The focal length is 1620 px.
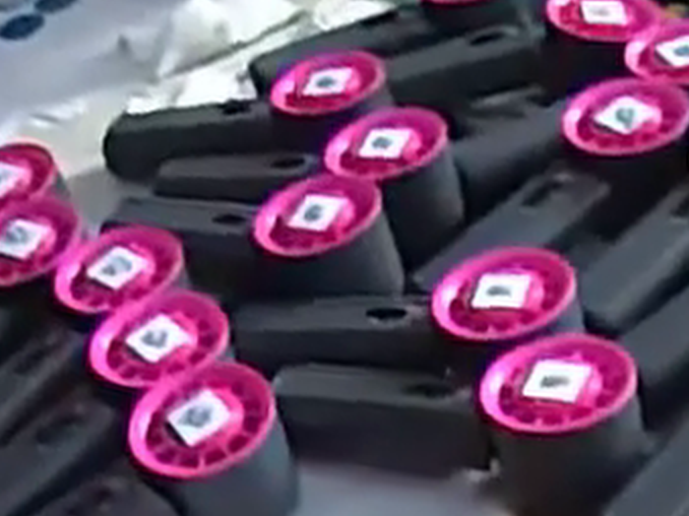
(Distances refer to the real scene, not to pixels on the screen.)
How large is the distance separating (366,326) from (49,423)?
0.140 m

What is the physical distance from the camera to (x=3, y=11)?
1090 millimetres

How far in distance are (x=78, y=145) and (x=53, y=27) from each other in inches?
6.48

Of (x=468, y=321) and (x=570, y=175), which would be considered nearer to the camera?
(x=468, y=321)

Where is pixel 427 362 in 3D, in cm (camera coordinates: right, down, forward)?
(3.4, 4.3, 66.2)

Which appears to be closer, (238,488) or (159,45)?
(238,488)

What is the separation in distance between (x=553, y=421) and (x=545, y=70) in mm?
313

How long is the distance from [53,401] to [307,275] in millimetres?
127

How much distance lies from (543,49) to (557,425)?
31.5 cm

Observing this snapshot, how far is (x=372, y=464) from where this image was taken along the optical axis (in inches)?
26.17

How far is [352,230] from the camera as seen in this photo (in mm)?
707

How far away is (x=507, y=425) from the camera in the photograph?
0.606 metres

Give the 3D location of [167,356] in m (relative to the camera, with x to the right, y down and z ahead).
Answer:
(-0.073, 0.040, 0.662)

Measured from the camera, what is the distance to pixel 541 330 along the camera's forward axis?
636 mm

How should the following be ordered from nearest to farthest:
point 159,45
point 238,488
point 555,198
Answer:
1. point 238,488
2. point 555,198
3. point 159,45

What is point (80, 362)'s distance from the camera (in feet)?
2.257

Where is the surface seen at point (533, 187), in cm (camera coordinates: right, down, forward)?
(8.6, -3.2, 74.3)

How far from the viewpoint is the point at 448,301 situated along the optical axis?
2.187ft

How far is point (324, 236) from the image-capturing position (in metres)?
0.712

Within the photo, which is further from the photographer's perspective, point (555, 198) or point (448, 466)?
point (555, 198)

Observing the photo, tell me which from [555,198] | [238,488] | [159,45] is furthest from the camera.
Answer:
[159,45]

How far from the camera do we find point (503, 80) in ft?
2.854

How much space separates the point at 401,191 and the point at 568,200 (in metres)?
0.096
